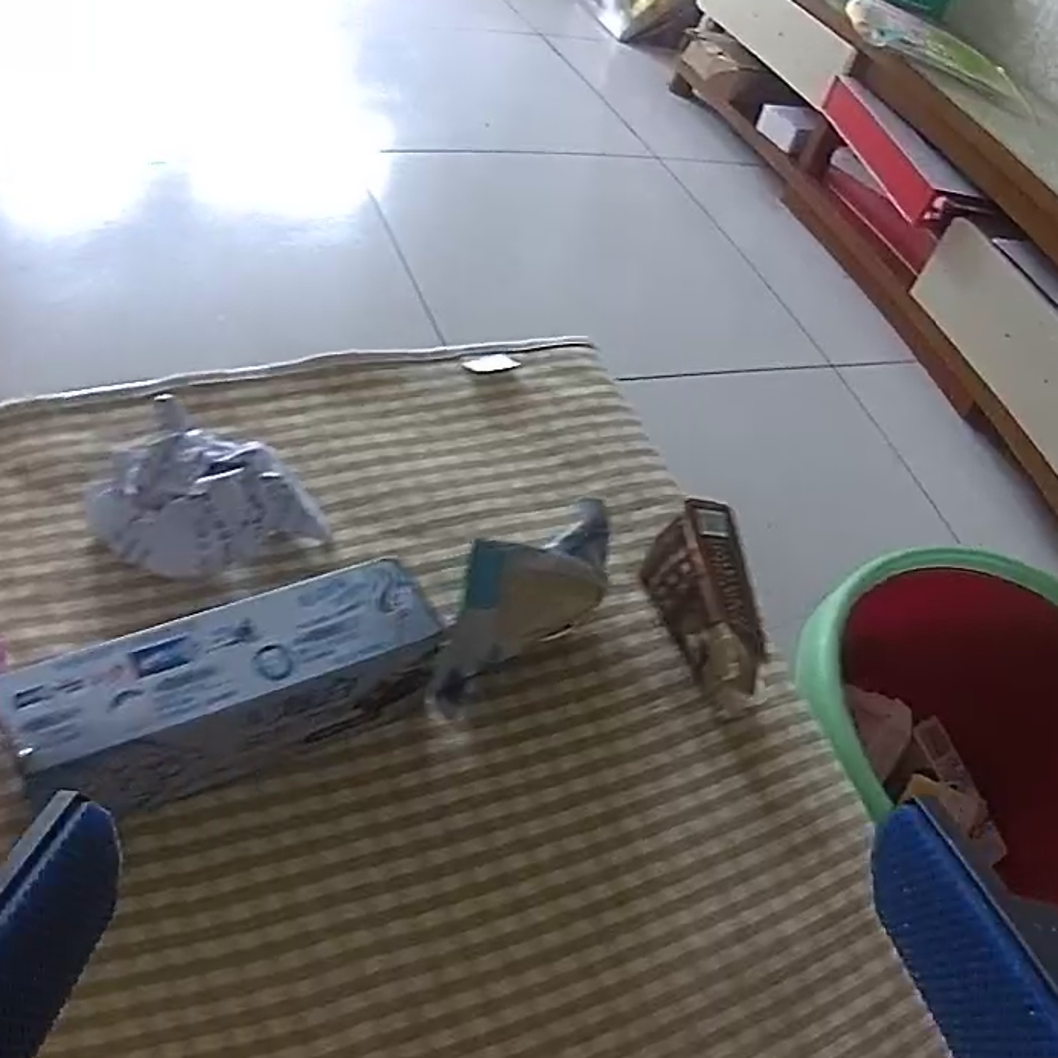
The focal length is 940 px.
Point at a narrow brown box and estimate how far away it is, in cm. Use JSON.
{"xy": [707, 594], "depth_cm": 34.5}
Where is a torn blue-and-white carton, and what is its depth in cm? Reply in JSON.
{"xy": [521, 594], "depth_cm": 33.0}
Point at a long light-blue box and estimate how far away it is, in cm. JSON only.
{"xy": [214, 677], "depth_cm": 28.0}
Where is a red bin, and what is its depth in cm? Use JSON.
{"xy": [1000, 722], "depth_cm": 55.0}
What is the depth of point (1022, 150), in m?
1.140
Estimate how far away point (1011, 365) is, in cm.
121.7
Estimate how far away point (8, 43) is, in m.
1.533
